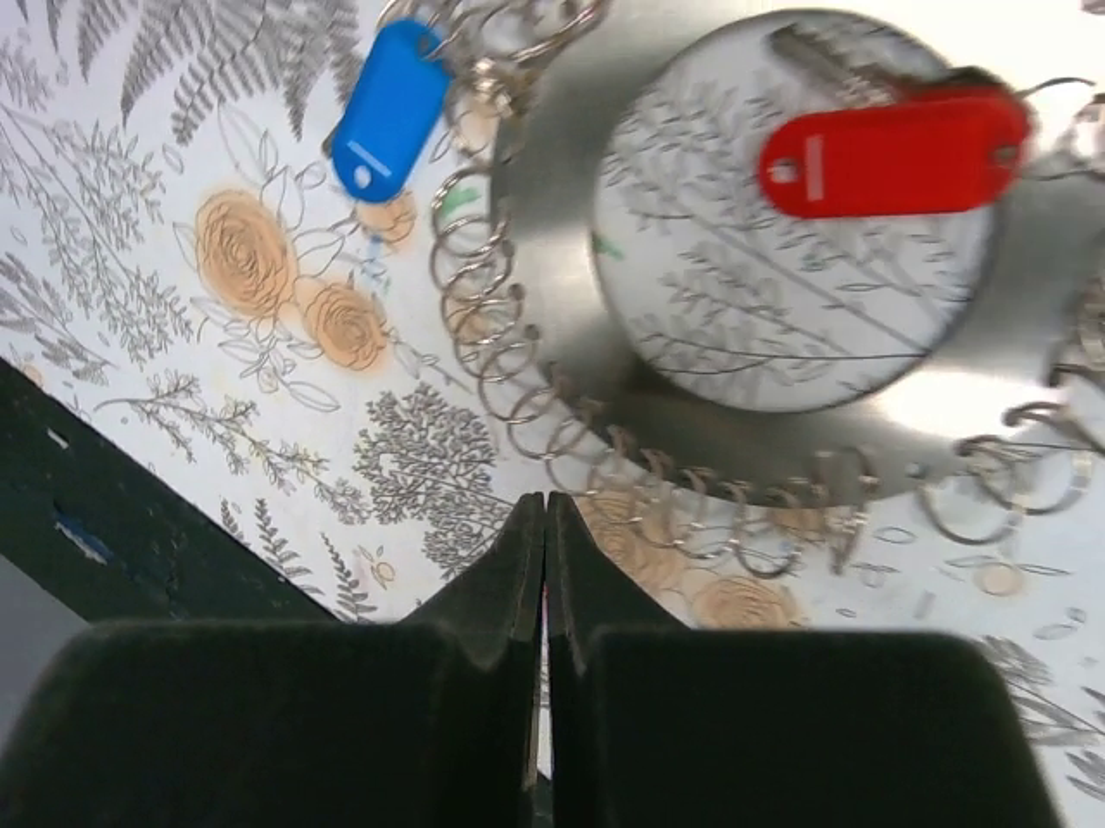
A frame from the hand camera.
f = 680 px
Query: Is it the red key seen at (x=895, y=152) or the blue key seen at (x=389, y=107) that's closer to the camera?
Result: The red key
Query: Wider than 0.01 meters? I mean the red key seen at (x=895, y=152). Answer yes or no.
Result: Yes
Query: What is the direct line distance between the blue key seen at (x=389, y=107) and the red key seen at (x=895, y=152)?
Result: 0.119 meters
